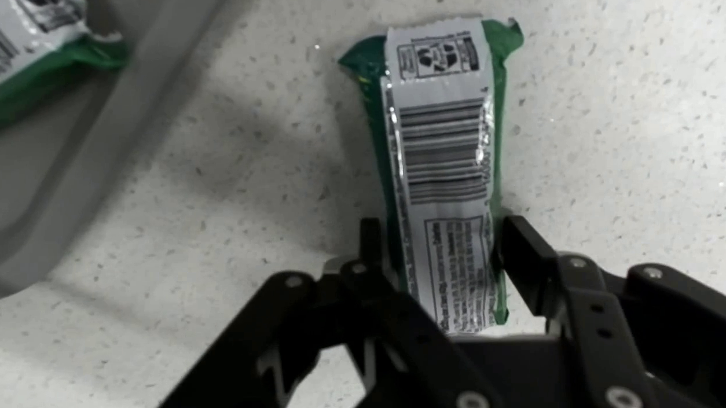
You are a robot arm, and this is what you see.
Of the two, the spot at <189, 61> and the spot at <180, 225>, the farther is the spot at <180, 225>.
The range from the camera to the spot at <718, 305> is 10.2 cm.
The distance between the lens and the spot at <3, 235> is 15.7 cm.
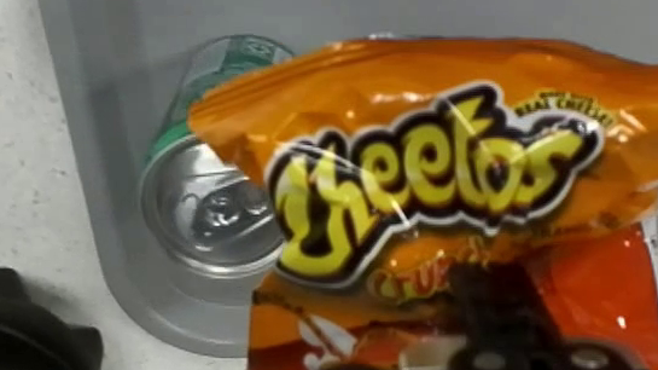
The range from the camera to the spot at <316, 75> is 15.5 cm.
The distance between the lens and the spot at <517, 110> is 14.9 cm.
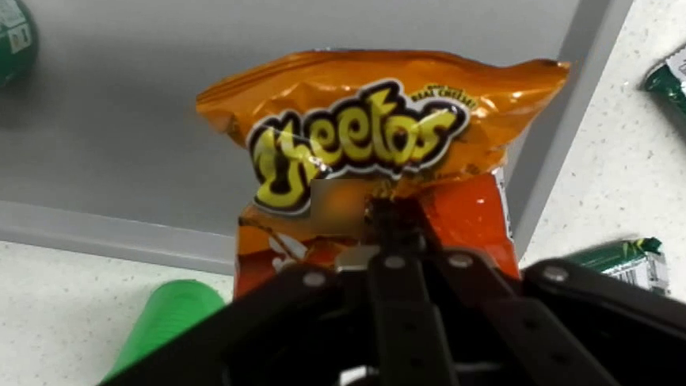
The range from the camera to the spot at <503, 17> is 32.6 cm.
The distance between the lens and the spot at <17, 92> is 32.1 cm.
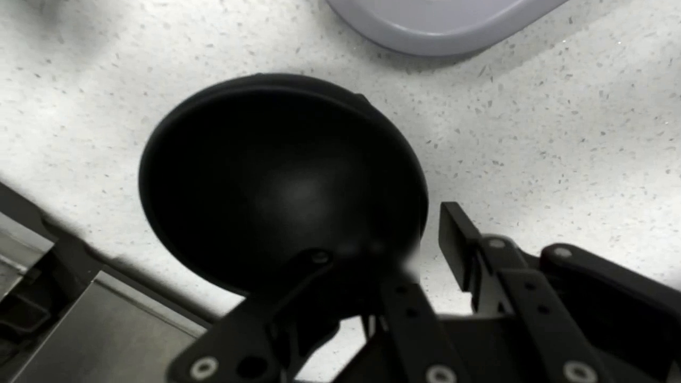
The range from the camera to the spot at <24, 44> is 18.7 cm.
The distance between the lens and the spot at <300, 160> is 18.9 cm.
